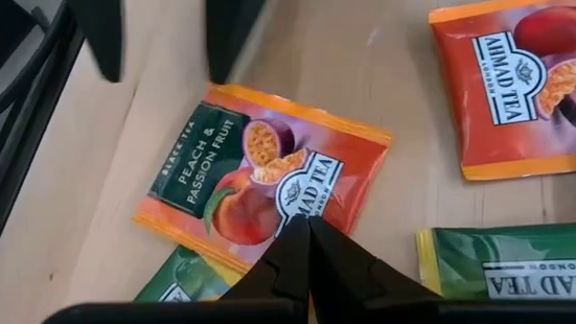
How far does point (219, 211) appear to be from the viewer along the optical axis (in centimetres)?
10.7

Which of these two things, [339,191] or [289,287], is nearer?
[289,287]

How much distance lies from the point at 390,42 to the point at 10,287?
163 millimetres

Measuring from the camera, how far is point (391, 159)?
10.6cm

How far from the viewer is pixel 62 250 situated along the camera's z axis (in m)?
0.118

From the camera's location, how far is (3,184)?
0.138 meters

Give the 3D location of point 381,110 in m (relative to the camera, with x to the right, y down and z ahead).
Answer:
(0.031, -0.017, 0.112)

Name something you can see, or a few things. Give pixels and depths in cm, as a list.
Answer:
- orange peach sachet (265,176): 11.1 cm

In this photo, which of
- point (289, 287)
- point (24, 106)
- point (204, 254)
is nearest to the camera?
point (289, 287)

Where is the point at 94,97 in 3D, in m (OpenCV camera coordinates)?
(-0.084, -0.028, 0.144)

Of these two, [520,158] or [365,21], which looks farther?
[365,21]

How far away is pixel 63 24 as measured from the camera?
0.165 metres

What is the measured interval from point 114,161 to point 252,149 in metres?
0.056

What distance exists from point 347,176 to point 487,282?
0.151ft

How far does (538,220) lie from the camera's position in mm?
91

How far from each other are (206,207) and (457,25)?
101 mm

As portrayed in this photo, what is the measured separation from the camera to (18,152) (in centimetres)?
14.2

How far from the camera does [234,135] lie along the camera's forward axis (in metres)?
0.119
